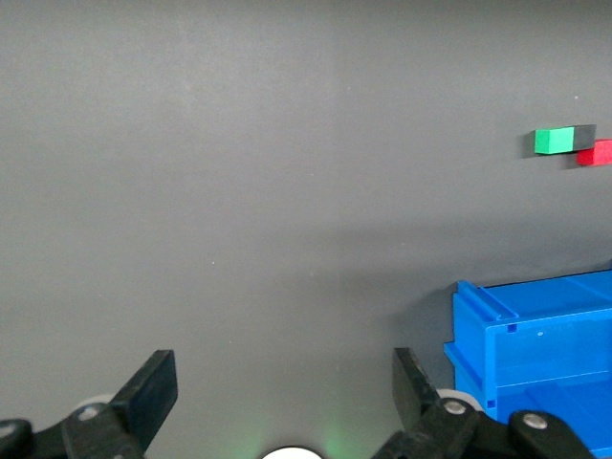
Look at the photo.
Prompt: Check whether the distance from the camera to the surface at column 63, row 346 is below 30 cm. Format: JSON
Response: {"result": false}

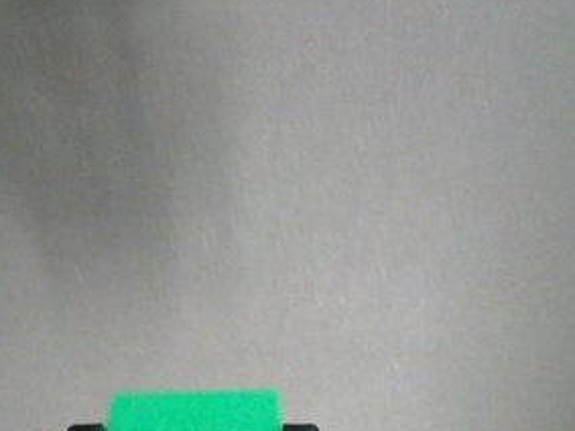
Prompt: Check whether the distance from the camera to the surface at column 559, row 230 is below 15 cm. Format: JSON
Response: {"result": false}

